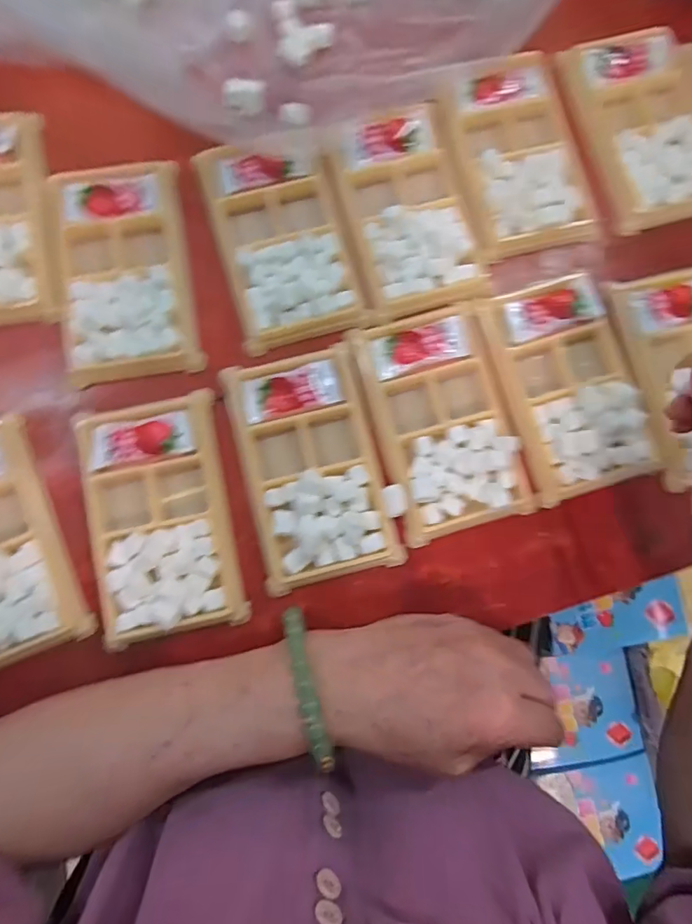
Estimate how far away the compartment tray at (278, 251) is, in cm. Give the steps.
Endpoints: (226, 145), (283, 346)
Physical span ≈ 13.1 cm
Span in pixels = √((283 - 226)² + (346 - 145)²) = 209 px
Focal length ≈ 500 px
Distance from the camera = focal length × physical span / span in pixels = 500 × 13.1 / 209 = 31.3 cm
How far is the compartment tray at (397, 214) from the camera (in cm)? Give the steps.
Endpoints: (373, 117), (434, 309)
Physical span ≈ 12.8 cm
Span in pixels = √((434 - 373)² + (309 - 117)²) = 201 px
Distance from the camera = focal length × physical span / span in pixels = 500 × 12.8 / 201 = 31.8 cm
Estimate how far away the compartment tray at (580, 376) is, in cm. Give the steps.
Endpoints: (534, 286), (603, 487)
Physical span ≈ 13.0 cm
Span in pixels = √((603 - 534)² + (487 - 286)²) = 213 px
Distance from the camera = focal length × physical span / span in pixels = 500 × 13.0 / 213 = 30.5 cm
